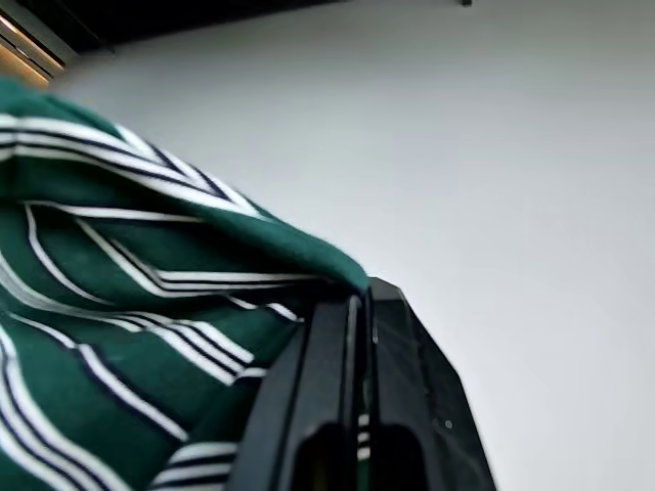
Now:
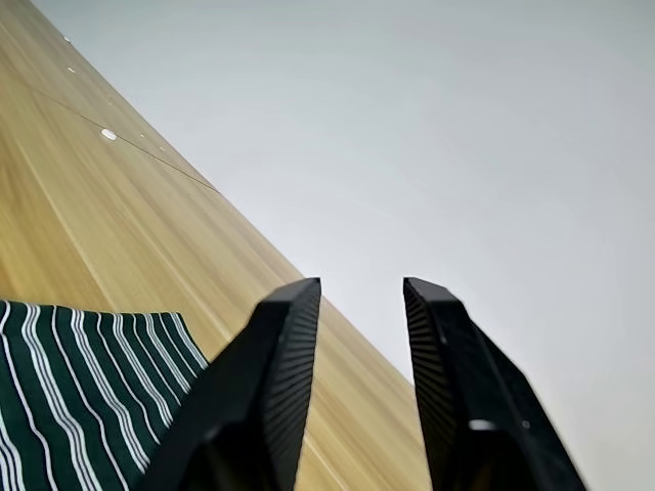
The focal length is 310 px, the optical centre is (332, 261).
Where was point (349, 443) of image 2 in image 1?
out of view
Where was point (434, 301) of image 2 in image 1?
on the gripper
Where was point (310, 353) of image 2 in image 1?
on the gripper
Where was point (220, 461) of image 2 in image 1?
on the gripper
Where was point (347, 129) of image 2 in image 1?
hidden
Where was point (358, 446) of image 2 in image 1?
out of view
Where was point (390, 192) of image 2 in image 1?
hidden
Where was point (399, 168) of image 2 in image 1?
hidden
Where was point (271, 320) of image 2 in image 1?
on the gripper
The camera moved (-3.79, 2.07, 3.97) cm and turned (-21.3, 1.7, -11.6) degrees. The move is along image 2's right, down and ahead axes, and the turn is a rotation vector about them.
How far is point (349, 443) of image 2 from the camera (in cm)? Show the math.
In image 1: out of view, so can't triangulate
Estimated depth ≈ 38.7 cm
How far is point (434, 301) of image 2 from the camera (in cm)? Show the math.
In image 1: it moves with the camera, so can't triangulate
Estimated depth ≈ 7.2 cm
